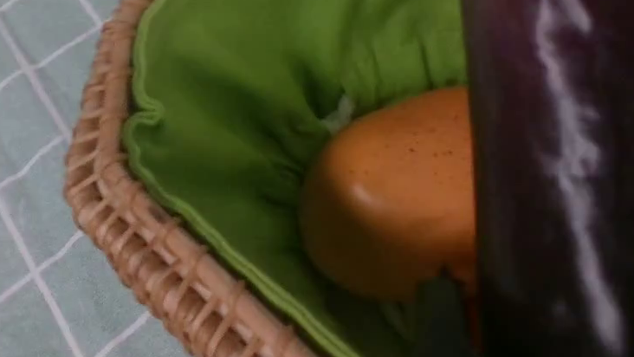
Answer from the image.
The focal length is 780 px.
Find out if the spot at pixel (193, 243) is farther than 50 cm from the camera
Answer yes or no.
No.

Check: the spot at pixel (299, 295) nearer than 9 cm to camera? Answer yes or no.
No.

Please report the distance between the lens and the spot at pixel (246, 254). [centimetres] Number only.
20.1

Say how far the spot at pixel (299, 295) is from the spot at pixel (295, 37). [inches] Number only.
4.0

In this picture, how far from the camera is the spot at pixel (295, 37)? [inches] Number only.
10.5

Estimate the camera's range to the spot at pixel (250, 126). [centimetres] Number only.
26.3

